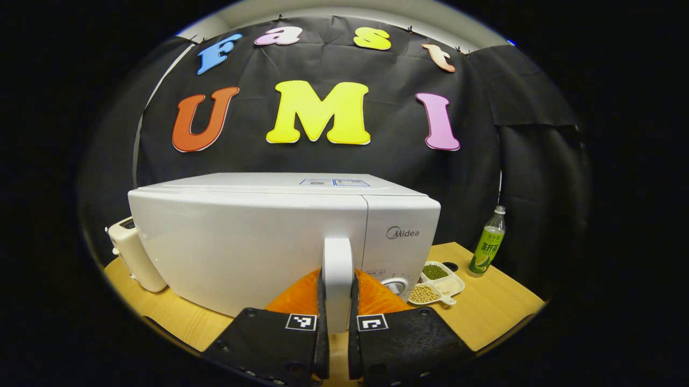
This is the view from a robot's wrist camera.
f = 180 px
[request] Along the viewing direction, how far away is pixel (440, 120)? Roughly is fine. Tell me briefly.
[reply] Maybe 54 centimetres.
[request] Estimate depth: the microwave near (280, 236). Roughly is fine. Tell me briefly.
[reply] Roughly 13 centimetres from the viewpoint.
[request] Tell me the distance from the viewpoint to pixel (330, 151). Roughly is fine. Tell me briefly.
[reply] Approximately 54 centimetres.
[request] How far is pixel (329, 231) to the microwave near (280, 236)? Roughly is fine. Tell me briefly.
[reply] Just about 4 centimetres.
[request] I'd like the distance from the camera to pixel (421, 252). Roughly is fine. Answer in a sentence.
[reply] It's about 14 centimetres away.
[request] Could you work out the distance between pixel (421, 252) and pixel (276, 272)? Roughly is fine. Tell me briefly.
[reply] roughly 14 centimetres
